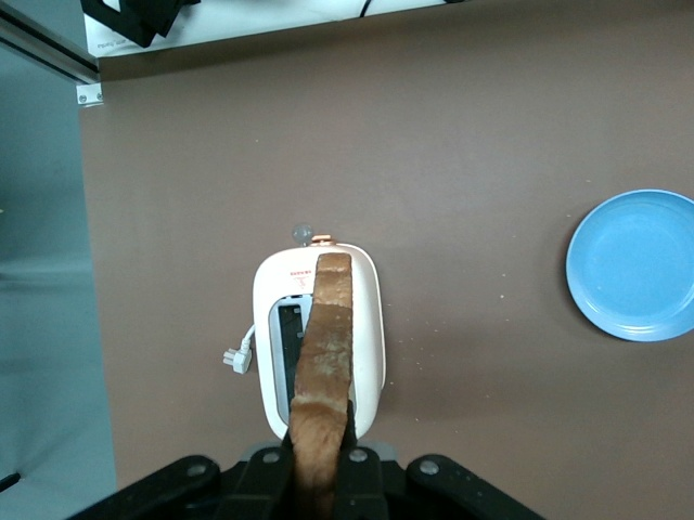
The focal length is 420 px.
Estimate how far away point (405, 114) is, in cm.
59.5
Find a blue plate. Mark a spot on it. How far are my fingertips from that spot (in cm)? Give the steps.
Where the fingertips would meet: at (324, 423), depth: about 16.4 cm
Blue plate: at (630, 259), depth: about 55.7 cm
Forward = object depth - fingertip depth = 55.7 - 16.4 = 39.3 cm
Right of the fingertips: about 38.4 cm
Down from the fingertips: about -6.9 cm
Distance = sqrt(forward^2 + right^2 + down^2) = sqrt(39.3^2 + 38.4^2 + (-6.9)^2) = 55.4 cm
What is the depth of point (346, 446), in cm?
12.6
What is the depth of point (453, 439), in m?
0.602
